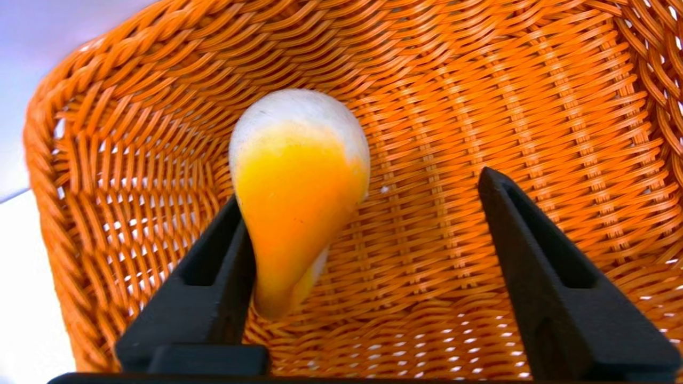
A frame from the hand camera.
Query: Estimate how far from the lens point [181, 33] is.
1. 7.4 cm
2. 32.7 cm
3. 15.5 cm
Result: 3.
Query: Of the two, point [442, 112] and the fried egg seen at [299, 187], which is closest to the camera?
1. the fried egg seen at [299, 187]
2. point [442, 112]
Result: 1.
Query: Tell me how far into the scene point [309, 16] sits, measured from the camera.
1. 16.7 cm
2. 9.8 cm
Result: 1.
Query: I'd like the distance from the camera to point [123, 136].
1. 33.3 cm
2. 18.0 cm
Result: 2.
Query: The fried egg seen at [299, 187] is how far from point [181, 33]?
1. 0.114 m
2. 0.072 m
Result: 1.
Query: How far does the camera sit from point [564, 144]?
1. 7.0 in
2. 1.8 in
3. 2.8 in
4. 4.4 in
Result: 1.
